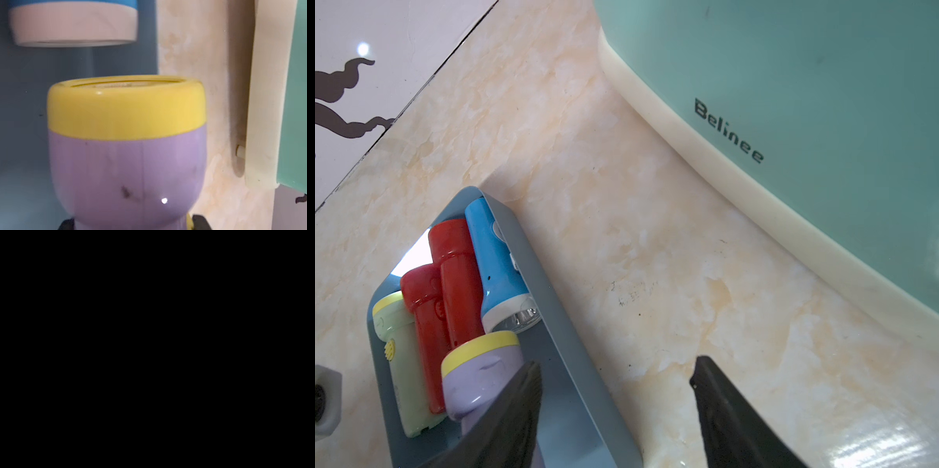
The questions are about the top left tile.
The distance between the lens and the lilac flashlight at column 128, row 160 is 2.6in.
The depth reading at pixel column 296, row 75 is 9.4in.
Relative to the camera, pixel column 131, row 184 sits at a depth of 2.7in.
